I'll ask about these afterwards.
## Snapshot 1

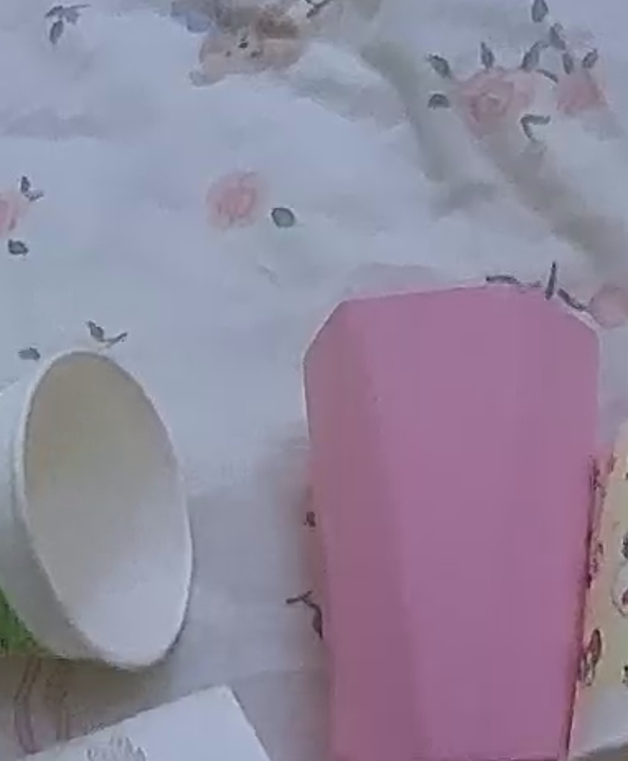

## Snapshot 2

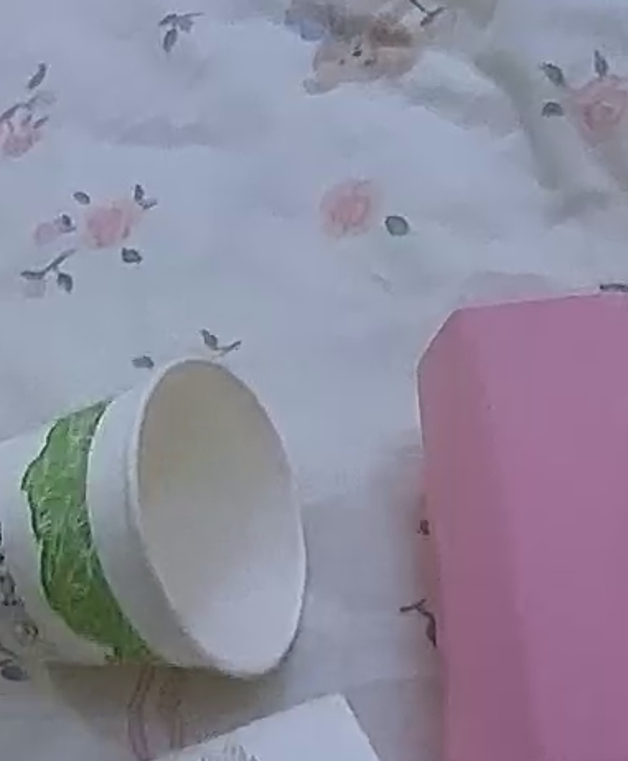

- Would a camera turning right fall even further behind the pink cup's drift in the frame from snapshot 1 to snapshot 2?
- No
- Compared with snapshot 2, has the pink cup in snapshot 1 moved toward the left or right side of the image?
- Left
